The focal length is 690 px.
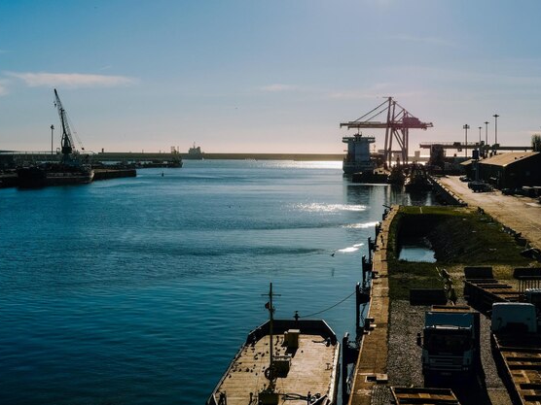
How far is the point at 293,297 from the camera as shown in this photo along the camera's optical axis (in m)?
53.6

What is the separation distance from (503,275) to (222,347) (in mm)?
20485

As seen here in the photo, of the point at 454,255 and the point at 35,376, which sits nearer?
the point at 35,376

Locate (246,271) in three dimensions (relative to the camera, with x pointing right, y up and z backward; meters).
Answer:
(-2.25, -6.52, -64.97)

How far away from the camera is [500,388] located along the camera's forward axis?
26638mm

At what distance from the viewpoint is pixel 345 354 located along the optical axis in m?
32.9

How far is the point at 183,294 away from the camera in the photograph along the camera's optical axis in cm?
5445

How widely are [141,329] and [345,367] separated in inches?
622

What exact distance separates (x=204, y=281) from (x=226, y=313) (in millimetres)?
11820

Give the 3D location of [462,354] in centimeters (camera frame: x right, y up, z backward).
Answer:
(758, -603, -2732)

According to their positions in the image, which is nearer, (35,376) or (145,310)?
(35,376)

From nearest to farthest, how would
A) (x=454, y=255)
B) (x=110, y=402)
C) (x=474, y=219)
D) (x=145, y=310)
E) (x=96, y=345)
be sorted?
(x=110, y=402) → (x=96, y=345) → (x=145, y=310) → (x=454, y=255) → (x=474, y=219)

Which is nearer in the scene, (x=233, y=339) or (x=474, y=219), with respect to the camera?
(x=233, y=339)

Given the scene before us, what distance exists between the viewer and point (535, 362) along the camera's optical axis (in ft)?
89.6

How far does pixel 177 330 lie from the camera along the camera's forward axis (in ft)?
145

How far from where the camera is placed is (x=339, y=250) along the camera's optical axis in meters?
79.1

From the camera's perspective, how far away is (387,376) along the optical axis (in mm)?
28069

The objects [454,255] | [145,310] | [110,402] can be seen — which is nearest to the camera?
[110,402]

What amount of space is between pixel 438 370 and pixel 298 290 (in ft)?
94.2

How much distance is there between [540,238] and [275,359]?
129 feet

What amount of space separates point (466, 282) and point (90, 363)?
75.3ft

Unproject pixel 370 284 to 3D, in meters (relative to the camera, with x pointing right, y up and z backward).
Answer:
(7.09, -5.82, -49.13)

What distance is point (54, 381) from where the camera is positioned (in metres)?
35.3
